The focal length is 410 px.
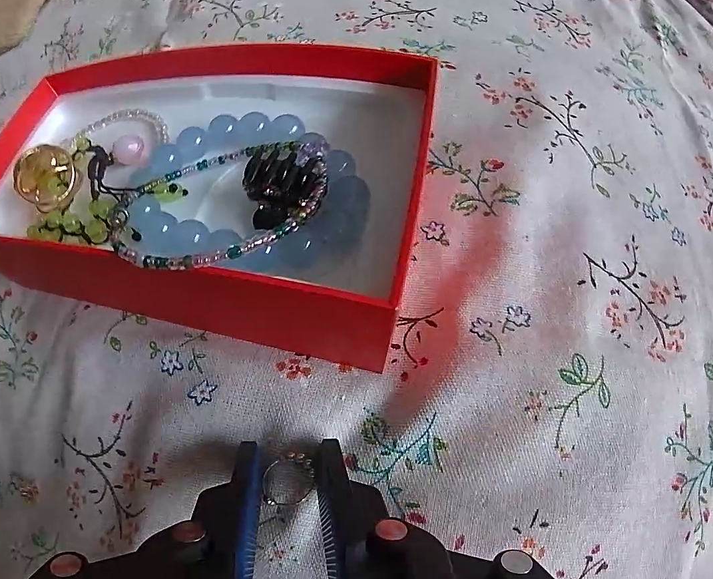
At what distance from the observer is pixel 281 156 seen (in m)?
0.112

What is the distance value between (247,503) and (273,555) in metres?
0.039

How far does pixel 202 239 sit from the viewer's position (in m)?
0.110

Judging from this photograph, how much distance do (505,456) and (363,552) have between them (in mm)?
62

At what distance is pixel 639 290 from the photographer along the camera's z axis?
0.451 feet

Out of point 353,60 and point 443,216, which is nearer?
point 353,60

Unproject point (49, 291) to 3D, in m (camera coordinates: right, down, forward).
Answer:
(-0.135, -0.004, 0.146)

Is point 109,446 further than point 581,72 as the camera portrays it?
No

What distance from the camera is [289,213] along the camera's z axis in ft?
0.366

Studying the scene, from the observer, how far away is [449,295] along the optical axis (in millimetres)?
144

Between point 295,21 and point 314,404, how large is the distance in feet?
0.748

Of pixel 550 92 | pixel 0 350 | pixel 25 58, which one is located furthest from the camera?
pixel 25 58

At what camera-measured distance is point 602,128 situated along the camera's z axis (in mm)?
172

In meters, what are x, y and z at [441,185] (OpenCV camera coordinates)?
(0.036, -0.043, 0.165)

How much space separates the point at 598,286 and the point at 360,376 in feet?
0.318

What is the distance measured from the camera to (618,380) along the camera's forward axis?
12.1 centimetres

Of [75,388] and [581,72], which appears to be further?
[581,72]

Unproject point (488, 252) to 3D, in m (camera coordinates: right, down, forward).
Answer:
(0.050, -0.015, 0.148)

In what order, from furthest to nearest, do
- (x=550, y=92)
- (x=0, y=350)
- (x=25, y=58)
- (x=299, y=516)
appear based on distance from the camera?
(x=25, y=58), (x=550, y=92), (x=0, y=350), (x=299, y=516)

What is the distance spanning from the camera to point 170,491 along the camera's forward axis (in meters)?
0.112

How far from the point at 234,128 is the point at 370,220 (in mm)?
59

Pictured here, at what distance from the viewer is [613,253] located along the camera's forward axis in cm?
14.5

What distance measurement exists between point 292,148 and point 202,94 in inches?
2.30
